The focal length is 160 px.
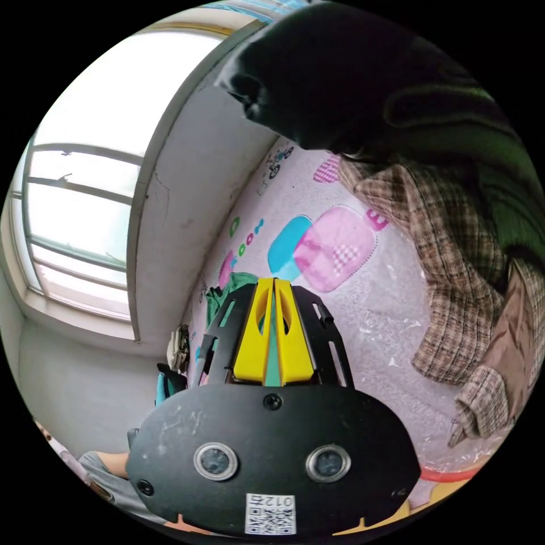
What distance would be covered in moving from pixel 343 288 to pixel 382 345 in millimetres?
91

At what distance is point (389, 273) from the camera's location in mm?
162

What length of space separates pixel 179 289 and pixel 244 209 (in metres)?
0.702

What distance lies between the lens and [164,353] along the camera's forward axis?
1492 mm

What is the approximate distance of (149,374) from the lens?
133.3cm

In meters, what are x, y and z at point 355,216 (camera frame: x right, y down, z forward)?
(0.124, -0.091, 0.212)

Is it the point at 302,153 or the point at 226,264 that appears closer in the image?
the point at 302,153

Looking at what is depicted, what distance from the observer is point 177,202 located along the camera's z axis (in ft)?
1.842

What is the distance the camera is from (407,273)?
144 mm

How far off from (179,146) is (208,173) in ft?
0.544

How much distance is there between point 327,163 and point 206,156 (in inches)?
18.63

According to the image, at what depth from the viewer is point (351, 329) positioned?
0.608 feet

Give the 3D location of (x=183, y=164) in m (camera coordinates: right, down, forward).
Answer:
(-0.347, -0.430, 0.463)

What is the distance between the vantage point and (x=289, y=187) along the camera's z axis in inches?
14.18

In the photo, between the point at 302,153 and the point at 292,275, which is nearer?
the point at 292,275

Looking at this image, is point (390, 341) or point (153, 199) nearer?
point (390, 341)

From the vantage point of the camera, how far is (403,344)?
13.0cm

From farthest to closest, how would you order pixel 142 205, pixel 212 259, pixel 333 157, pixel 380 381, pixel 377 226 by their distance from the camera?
pixel 212 259
pixel 142 205
pixel 333 157
pixel 377 226
pixel 380 381

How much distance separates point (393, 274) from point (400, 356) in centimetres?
9.4

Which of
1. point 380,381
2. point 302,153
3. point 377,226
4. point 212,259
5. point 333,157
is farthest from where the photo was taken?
point 212,259

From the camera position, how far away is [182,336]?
857mm

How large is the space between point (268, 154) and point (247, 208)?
246mm

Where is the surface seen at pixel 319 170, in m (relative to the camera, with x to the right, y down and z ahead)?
(0.099, -0.228, 0.289)
